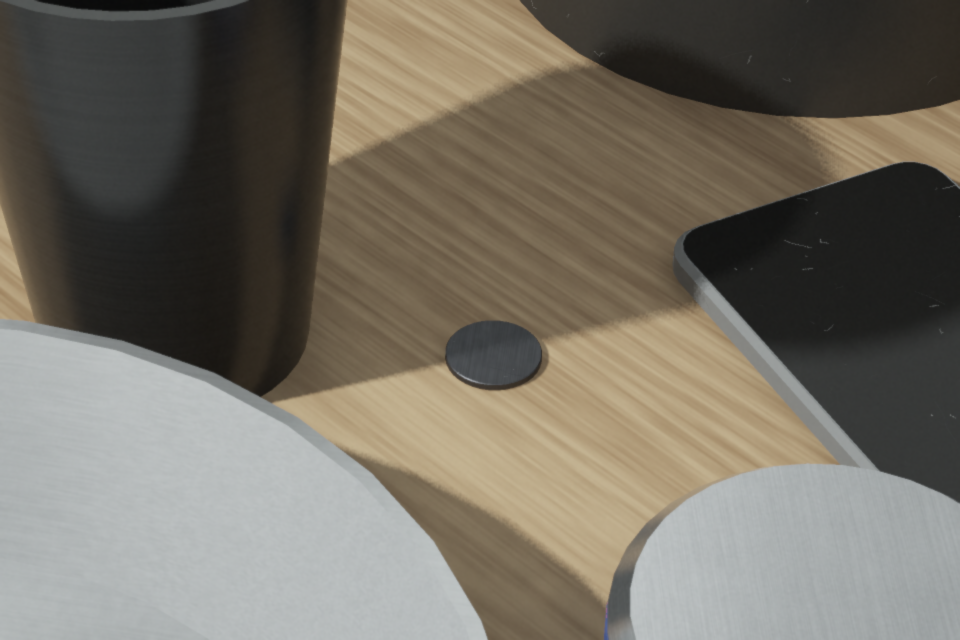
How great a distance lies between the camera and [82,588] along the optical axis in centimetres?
47.8

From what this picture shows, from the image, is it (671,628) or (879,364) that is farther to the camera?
(879,364)

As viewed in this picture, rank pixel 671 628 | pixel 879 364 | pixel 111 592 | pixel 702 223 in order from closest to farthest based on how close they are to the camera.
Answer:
pixel 671 628 → pixel 111 592 → pixel 879 364 → pixel 702 223

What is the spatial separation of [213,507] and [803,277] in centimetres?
15.9

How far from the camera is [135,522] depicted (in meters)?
0.474

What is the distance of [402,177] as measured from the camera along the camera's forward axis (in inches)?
23.15

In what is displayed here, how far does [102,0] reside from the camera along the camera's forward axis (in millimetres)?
522

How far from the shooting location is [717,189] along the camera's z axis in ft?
1.926

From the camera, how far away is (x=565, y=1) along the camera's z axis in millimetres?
624

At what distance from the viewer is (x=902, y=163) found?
583 mm

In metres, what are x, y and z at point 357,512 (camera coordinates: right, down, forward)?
(-0.023, 0.036, 0.445)

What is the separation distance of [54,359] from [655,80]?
0.205 m

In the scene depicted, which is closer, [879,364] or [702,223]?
[879,364]

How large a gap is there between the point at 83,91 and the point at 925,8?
235 mm

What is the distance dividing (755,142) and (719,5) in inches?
1.42

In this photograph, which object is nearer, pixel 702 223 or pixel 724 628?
pixel 724 628

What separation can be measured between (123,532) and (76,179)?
7.1cm

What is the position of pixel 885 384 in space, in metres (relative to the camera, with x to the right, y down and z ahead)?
(0.089, 0.014, 0.522)

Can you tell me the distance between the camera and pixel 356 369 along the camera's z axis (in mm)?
535

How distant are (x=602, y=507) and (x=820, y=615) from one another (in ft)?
0.259

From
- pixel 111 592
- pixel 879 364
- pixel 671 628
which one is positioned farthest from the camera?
pixel 879 364

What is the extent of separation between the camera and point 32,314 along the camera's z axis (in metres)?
0.547

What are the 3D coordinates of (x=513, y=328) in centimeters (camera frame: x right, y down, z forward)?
(0.8, 0.2, 54.3)
